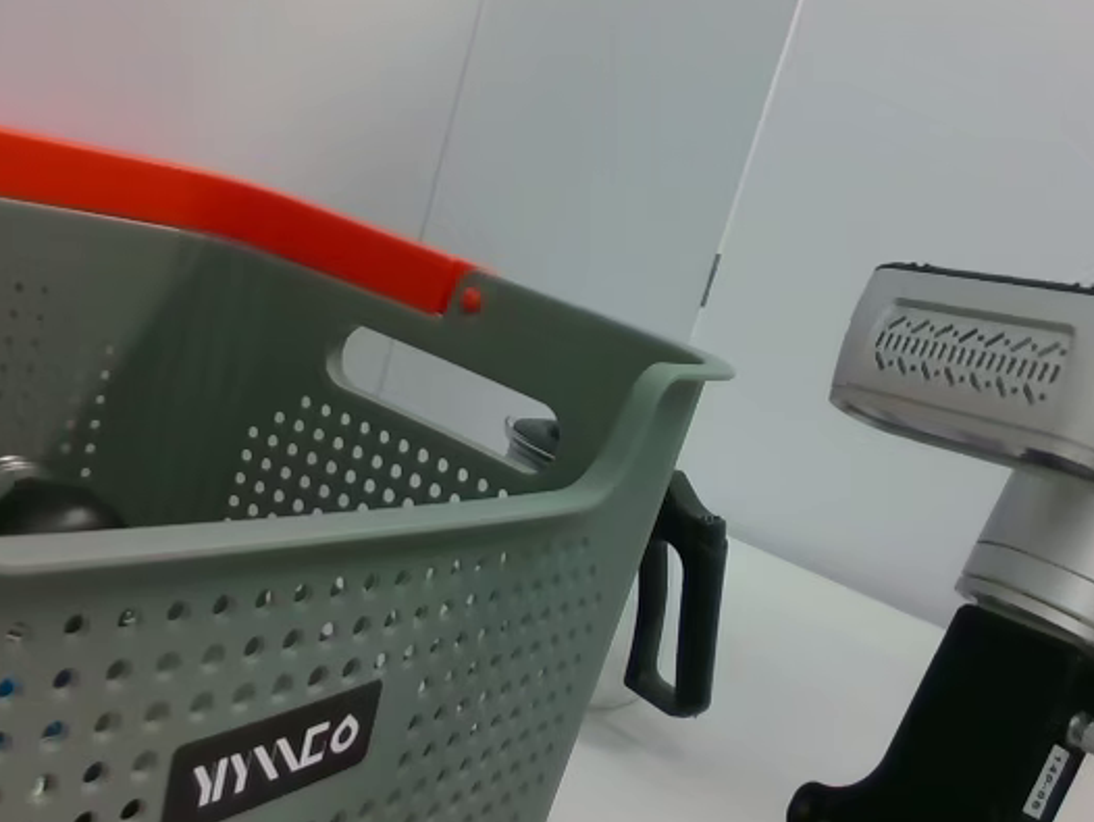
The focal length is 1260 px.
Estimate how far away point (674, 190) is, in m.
0.888
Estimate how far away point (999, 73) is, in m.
0.900
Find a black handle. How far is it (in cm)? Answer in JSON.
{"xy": [685, 525], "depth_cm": 55.5}
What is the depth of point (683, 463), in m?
1.031
